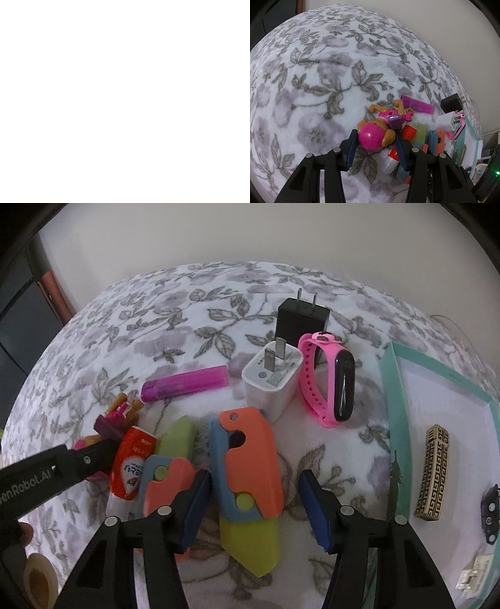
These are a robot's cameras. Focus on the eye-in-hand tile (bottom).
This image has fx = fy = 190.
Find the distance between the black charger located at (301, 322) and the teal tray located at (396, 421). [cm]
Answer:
10.6 cm
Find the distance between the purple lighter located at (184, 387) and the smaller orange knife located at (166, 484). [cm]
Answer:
8.3 cm
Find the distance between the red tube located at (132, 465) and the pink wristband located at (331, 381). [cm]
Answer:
14.4 cm
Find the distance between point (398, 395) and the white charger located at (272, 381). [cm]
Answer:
10.3 cm
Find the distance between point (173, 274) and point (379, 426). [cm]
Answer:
48.8 cm
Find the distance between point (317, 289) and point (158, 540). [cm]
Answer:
33.1 cm
